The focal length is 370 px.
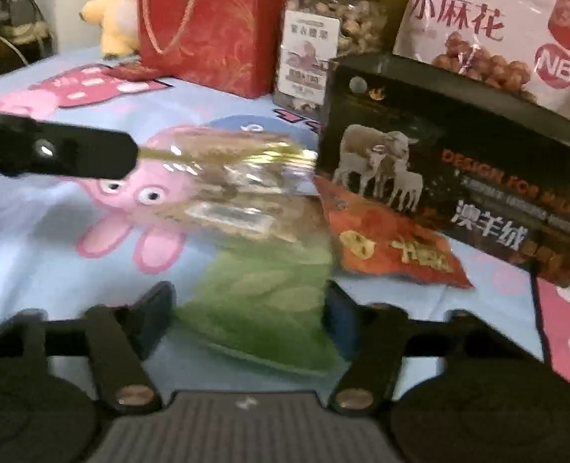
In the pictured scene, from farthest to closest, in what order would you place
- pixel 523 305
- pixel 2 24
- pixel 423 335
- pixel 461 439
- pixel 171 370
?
pixel 2 24 → pixel 523 305 → pixel 171 370 → pixel 423 335 → pixel 461 439

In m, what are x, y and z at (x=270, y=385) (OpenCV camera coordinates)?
(-0.004, 0.058, 0.132)

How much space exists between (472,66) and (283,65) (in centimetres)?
18.5

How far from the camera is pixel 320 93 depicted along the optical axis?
13.24 inches

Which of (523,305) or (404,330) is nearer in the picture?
(404,330)

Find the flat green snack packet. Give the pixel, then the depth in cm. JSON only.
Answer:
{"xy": [269, 309], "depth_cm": 13.5}

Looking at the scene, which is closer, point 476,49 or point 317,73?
point 476,49

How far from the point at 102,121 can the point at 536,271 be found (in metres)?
0.363

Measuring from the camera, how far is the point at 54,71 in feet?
1.441

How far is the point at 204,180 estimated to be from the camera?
0.191 m

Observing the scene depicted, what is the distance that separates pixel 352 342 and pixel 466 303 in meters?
0.107

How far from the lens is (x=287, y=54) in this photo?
336 millimetres

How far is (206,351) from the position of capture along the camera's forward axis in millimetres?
137

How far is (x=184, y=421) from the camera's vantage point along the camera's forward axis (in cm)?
5.2

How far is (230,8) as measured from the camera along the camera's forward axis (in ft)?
1.100

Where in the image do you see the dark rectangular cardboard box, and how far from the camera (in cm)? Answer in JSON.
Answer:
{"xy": [469, 179], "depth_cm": 19.4}

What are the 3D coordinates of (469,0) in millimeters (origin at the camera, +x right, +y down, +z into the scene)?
(174, -201, 258)

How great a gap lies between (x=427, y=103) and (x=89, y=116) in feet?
0.963

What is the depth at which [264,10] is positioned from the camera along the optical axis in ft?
1.090
